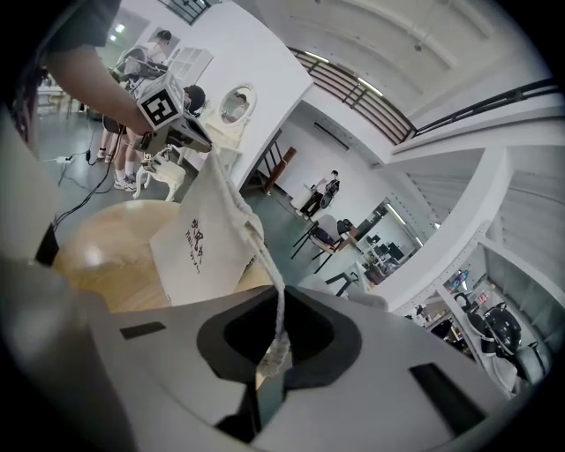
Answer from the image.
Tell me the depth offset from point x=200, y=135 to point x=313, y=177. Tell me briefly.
by 371 centimetres
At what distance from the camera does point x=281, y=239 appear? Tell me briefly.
I'd say 215 centimetres.
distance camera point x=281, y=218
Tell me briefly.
About 280 centimetres from the camera.
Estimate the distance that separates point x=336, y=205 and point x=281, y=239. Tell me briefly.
Estimated: 265 centimetres.
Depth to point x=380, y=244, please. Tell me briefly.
That's 501 centimetres.
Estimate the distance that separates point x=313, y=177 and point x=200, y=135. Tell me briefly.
roughly 403 centimetres
